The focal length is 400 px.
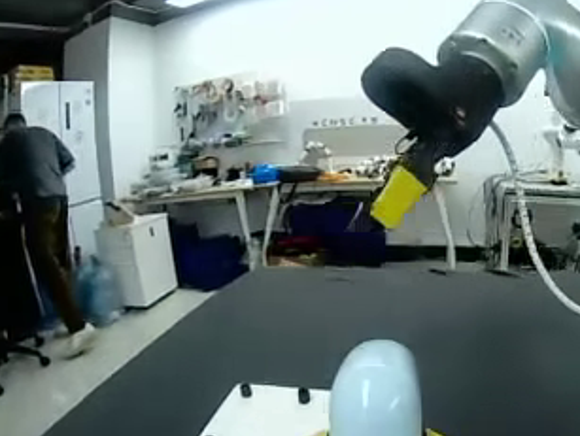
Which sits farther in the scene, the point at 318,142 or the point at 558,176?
the point at 318,142

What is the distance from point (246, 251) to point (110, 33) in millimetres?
2515

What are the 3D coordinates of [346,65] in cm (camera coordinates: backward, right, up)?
(-310.9, 40.7, 127.1)

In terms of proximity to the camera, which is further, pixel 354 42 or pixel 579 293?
pixel 354 42

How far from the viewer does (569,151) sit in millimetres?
2363

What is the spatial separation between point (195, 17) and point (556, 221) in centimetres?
377.4

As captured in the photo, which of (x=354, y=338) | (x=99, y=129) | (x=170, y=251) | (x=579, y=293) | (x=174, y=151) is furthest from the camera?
(x=174, y=151)

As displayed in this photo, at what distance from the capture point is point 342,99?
10.337ft

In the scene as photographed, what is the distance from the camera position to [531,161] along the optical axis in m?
2.576

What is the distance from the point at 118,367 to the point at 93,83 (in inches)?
103.33

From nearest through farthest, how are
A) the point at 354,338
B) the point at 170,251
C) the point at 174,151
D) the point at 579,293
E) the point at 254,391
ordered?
the point at 254,391, the point at 354,338, the point at 579,293, the point at 170,251, the point at 174,151

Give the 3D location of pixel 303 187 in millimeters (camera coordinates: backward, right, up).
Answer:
(-2842, 90, 214)

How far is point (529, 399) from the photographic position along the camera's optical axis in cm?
29.3

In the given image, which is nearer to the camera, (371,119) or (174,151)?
(371,119)

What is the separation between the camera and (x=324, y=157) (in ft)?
10.478

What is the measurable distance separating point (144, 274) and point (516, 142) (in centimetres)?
288.7

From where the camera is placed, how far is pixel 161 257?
2.926m

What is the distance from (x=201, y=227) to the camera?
142.48 inches

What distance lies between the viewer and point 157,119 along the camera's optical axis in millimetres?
3907

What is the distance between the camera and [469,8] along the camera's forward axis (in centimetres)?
264.9

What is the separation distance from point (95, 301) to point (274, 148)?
6.235 feet

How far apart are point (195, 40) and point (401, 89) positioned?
3873mm

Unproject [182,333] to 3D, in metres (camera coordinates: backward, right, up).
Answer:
(-0.546, -0.160, -0.158)
